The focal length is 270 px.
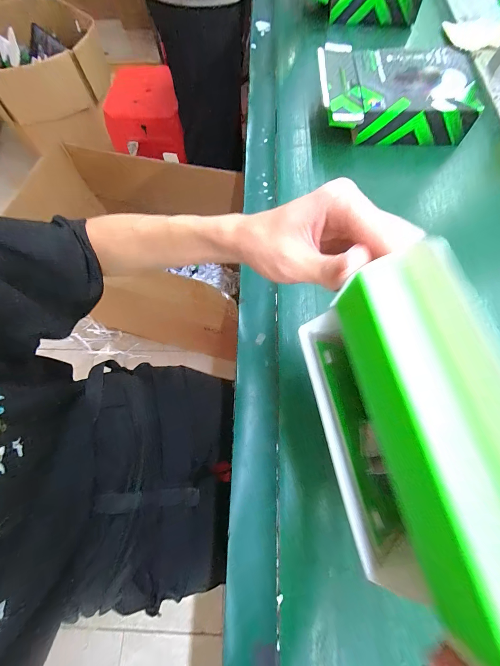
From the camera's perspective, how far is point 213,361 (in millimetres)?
1075

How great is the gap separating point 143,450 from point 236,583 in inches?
9.00

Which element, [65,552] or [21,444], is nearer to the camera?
[21,444]

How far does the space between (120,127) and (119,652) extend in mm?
1713

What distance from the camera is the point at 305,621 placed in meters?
0.26

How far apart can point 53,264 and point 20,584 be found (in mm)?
299

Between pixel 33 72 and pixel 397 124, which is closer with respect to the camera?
pixel 397 124

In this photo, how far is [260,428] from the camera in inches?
12.11

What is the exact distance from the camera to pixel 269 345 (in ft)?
1.13

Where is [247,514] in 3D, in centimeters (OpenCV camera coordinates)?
(-0.3, 19.6, 28.7)

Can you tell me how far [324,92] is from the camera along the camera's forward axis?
42.0cm

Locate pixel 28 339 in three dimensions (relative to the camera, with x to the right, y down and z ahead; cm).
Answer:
(-22.9, 0.6, 27.5)

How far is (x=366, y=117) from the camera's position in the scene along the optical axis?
41.3 centimetres

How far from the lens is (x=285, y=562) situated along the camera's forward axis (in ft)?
0.90

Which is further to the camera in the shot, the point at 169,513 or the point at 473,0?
the point at 473,0

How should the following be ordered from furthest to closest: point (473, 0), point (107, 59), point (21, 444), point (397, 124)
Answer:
1. point (107, 59)
2. point (473, 0)
3. point (397, 124)
4. point (21, 444)

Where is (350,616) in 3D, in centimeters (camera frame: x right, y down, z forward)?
(9.8, 27.5, 25.8)

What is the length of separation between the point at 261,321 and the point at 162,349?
855mm

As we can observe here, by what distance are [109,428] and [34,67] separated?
143.0 centimetres

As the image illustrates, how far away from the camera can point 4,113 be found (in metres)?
1.14

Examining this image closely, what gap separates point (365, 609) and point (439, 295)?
0.31 metres

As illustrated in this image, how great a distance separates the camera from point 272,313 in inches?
14.28

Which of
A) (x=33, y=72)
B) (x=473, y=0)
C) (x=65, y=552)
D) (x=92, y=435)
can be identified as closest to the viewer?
(x=65, y=552)
